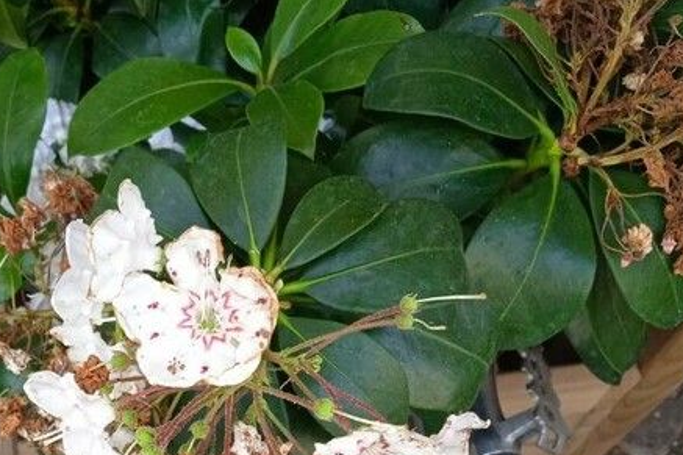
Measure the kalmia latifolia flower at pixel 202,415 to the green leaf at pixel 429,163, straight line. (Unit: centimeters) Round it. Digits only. 8
